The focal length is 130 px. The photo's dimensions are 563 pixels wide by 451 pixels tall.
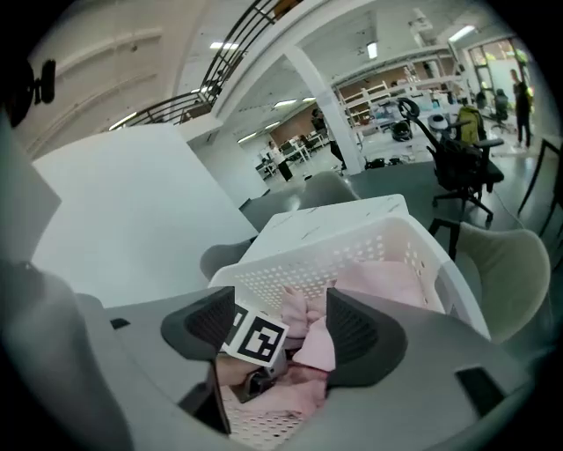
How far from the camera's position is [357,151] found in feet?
6.580

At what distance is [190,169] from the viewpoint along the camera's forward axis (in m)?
1.256

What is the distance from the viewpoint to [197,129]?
2.578 metres

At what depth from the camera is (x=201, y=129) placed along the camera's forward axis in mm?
2646

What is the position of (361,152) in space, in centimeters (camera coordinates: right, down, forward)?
(151.8, -128.7, 206.9)

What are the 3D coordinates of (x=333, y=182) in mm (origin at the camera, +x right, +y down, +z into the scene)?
(365, -268, 849)

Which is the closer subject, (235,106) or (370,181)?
(370,181)

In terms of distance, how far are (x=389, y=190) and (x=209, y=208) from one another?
2.262m

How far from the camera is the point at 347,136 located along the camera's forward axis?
1.821 m

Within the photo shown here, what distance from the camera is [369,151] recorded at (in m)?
1.952

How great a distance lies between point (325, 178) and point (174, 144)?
163.8cm

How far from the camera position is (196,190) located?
1277 millimetres

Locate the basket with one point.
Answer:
(352, 250)

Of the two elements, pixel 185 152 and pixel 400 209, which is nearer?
pixel 400 209

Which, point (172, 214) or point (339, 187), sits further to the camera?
point (172, 214)

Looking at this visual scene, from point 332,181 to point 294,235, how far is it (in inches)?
20.28

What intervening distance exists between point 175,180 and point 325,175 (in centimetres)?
140.1

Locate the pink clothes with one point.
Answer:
[387, 282]

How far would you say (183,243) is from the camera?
105.7 cm
